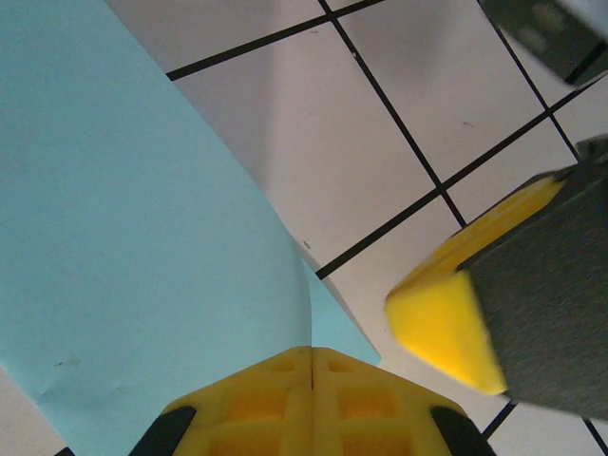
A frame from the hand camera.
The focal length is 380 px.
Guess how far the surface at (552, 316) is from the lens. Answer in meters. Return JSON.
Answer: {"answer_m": 0.084}
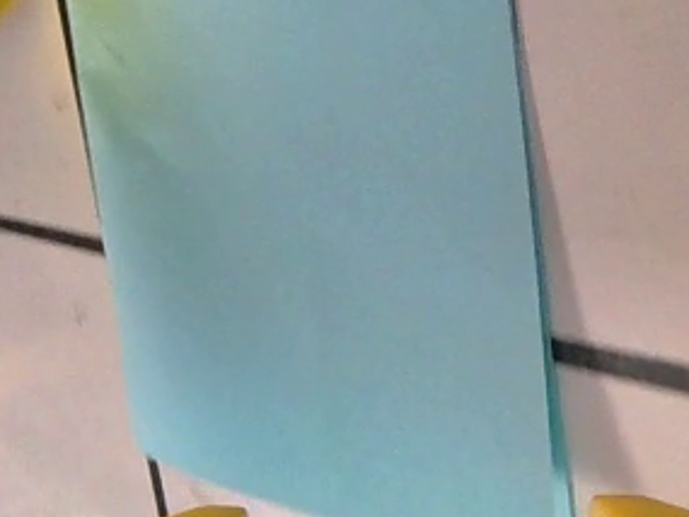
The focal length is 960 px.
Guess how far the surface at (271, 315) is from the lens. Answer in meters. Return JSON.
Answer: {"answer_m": 0.163}
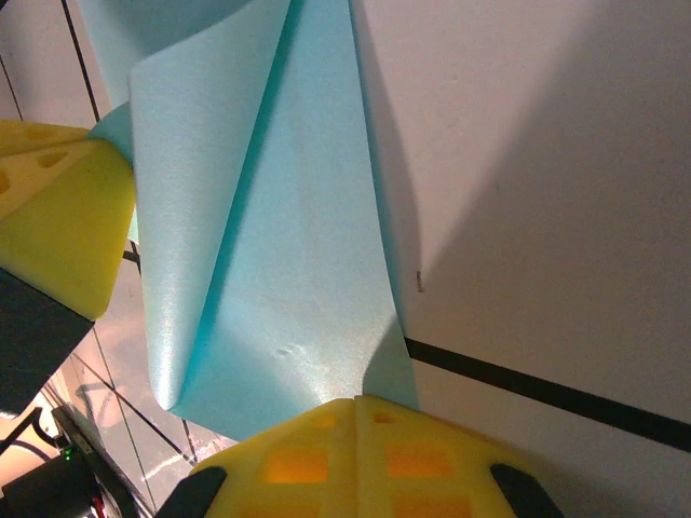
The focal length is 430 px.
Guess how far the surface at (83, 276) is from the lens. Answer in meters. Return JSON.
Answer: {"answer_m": 0.094}
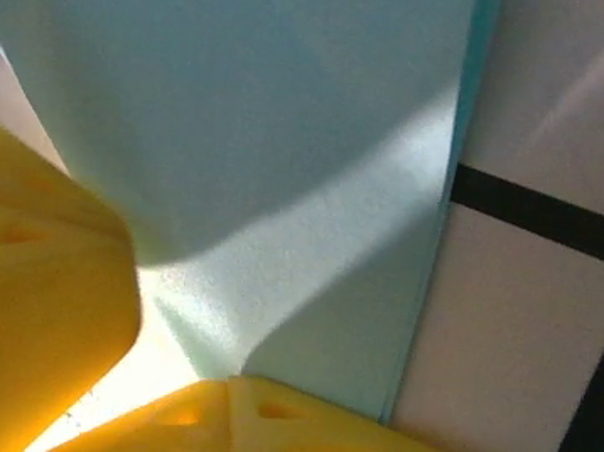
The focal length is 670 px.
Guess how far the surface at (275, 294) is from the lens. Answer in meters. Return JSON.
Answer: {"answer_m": 0.083}
